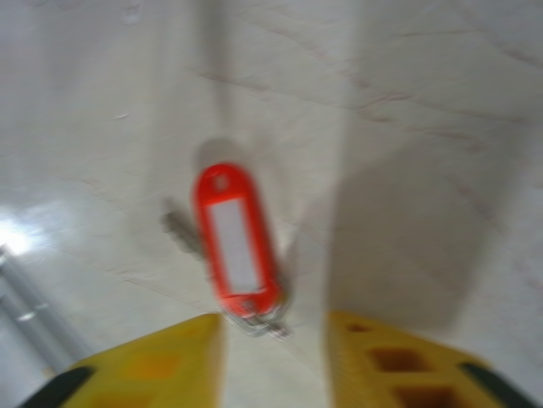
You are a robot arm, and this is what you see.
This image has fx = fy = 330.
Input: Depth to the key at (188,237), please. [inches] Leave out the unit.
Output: 4.6
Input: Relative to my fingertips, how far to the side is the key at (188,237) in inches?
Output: 1.2 to the left
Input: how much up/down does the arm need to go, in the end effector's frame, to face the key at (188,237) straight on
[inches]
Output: 0.4 up
